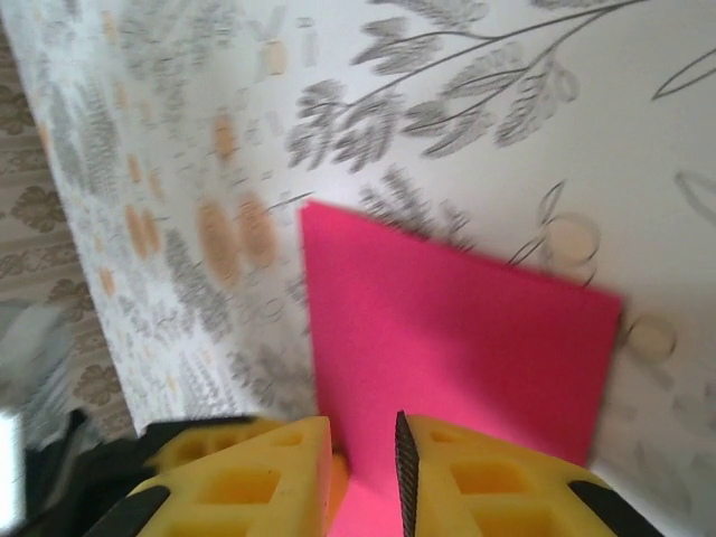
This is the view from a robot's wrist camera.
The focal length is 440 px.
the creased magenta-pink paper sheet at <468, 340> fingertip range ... 0.031 meters.
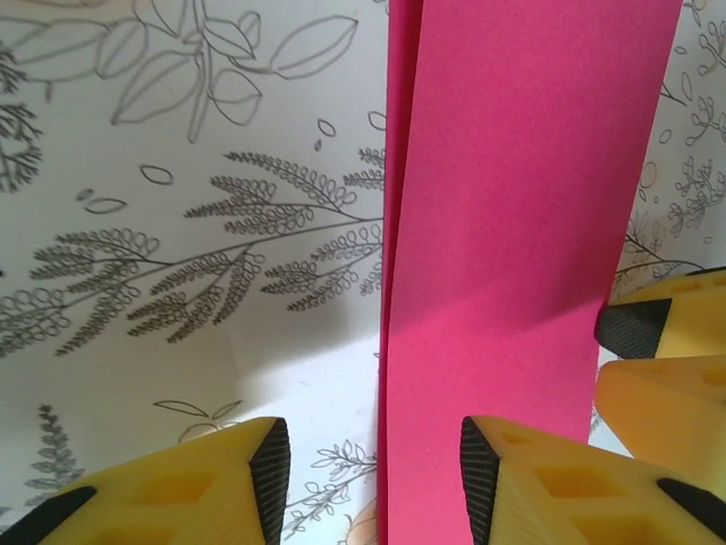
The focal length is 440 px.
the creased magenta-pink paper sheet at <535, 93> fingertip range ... 0.095 meters.
